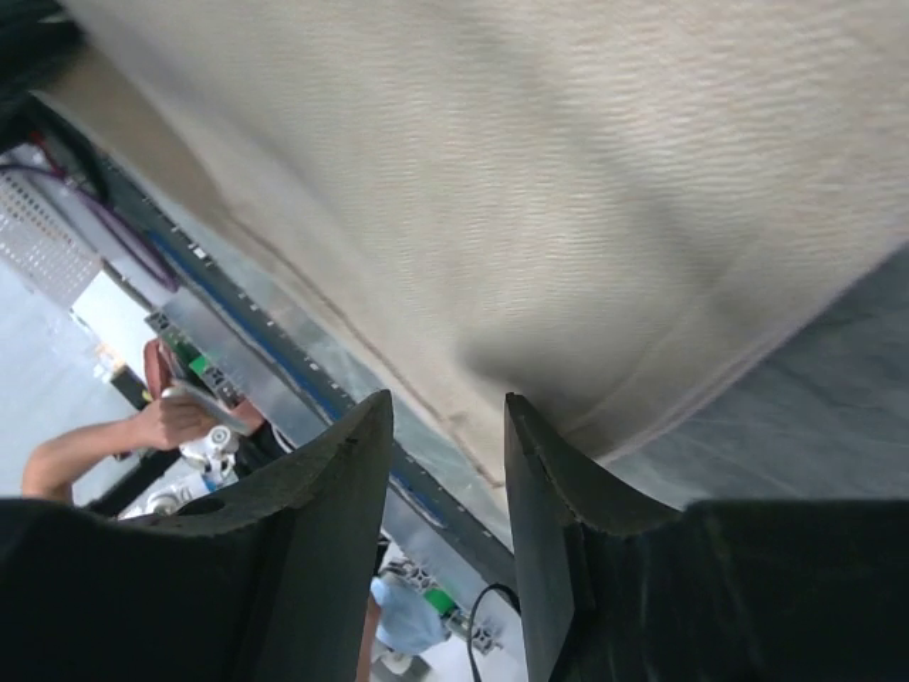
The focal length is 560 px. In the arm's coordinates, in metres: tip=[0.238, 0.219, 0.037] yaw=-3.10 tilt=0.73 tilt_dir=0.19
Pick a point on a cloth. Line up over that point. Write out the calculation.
Cloth: pixel (568, 185)
Where the gripper would land: (490, 363)
Offset right in the picture ≈ 0.014 m
Offset up in the picture ≈ 0.070 m
Picture right, in the arm's axes = (cos(yaw), sin(yaw)) = (cos(-3.10), sin(-3.10)) = (-0.999, -0.042)
Picture up, in the arm's axes = (-sin(yaw), cos(yaw)) = (0.042, -0.999)
Move = offset right × picture right + offset up × picture up = 0.014 × (-0.999, -0.042) + 0.070 × (0.042, -0.999) = (-0.011, -0.071) m
Target = tip + move = (0.238, 0.219) + (-0.011, -0.071) = (0.227, 0.148) m
Distance to move = √((-0.011)² + (-0.071)²) = 0.072 m
Lined up before moving (within 0.02 m)? 0.072 ≥ 0.02, so no
